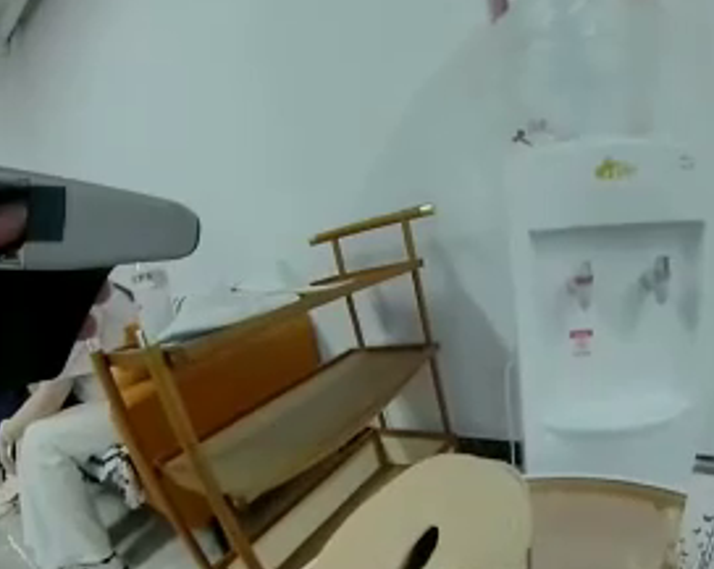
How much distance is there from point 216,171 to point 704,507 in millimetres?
1608

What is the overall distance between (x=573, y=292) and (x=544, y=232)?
0.099 m

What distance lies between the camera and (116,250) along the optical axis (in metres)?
0.138

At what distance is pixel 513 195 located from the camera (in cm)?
49.9

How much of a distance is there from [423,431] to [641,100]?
104.2 cm

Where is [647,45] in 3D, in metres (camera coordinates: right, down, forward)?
(0.372, -0.360, 0.444)

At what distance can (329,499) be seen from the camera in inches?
38.67

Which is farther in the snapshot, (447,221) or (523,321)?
(447,221)

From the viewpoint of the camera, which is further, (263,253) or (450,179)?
(263,253)

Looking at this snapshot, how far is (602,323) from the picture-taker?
1.656 feet

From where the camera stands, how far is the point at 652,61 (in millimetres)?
453

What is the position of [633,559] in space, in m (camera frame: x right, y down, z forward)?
(0.315, 0.311, 0.310)

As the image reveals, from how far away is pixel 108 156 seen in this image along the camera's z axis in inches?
74.84

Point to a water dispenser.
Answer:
[597,294]

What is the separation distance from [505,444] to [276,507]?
683 mm

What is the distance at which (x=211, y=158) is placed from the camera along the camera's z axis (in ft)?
4.870

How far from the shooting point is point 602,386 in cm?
51.3

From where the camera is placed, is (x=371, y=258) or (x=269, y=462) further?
(x=371, y=258)
